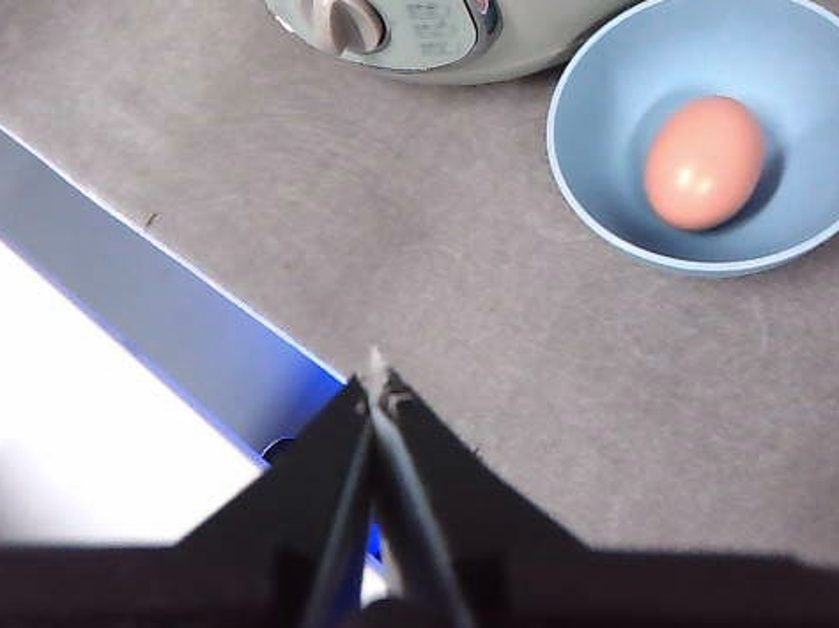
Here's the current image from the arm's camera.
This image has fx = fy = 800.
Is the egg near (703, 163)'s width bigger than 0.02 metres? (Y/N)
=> Y
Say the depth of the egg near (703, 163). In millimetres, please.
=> 315 millimetres
